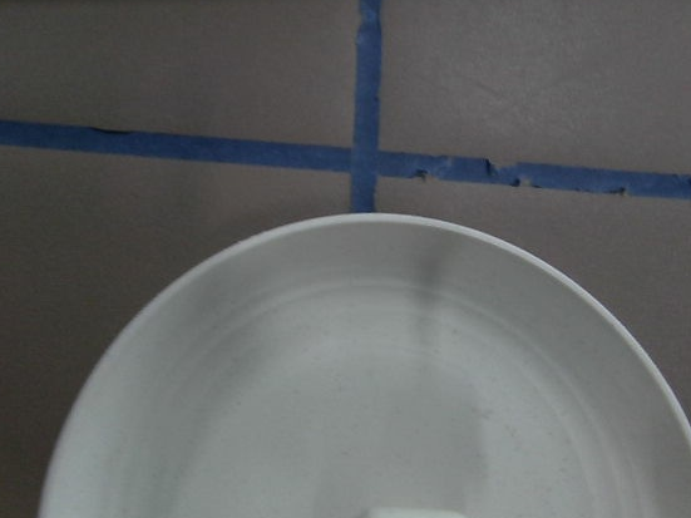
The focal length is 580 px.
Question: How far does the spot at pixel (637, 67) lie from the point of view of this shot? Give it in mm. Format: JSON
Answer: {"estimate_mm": 236}

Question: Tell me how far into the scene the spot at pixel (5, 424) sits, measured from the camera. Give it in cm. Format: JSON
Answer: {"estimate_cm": 19.4}

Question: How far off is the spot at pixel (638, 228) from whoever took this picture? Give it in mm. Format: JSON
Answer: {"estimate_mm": 220}

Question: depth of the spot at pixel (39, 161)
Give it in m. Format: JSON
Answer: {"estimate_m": 0.215}

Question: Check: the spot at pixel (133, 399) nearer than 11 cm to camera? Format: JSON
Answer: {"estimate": false}

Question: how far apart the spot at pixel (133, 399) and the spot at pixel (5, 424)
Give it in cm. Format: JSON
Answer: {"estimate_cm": 5.2}

